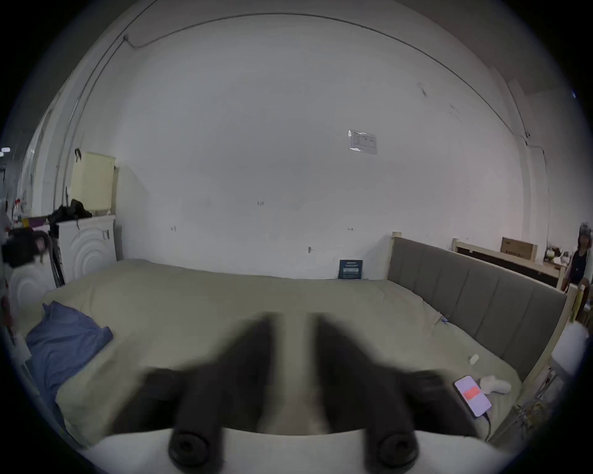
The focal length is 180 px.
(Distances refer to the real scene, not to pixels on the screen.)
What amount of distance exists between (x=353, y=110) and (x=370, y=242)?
3.271 feet

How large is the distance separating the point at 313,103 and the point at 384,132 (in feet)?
1.89

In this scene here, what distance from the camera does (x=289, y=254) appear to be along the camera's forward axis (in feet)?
3.81

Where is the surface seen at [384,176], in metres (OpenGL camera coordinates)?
(0.648, 0.446, -1.137)

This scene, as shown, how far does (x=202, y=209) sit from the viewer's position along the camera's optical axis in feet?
3.50

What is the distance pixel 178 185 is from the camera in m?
1.03

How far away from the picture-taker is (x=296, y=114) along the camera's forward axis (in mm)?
1021

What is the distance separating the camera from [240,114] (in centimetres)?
98.9

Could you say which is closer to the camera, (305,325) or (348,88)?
(305,325)

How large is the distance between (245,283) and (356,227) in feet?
2.68

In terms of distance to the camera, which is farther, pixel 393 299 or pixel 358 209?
pixel 358 209

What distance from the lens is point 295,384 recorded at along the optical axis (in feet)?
1.12

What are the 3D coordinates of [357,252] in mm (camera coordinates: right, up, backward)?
(436, -106, -1202)

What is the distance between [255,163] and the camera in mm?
1055

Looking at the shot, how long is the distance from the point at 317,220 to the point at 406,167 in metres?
0.85

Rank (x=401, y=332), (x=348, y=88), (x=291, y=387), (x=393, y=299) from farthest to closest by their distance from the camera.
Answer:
1. (x=348, y=88)
2. (x=393, y=299)
3. (x=401, y=332)
4. (x=291, y=387)

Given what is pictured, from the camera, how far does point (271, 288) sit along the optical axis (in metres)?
0.94
